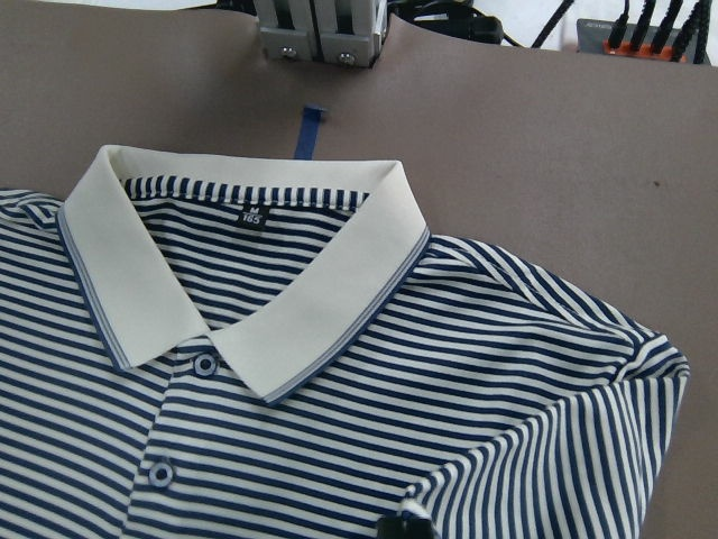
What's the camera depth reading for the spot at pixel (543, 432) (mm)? 227
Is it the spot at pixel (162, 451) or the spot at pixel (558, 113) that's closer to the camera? spot at pixel (162, 451)
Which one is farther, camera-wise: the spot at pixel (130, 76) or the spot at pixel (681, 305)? spot at pixel (130, 76)
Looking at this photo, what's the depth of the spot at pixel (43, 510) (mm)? 227
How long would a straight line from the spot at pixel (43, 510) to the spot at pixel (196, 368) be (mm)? 88
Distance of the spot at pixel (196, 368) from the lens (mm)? 246
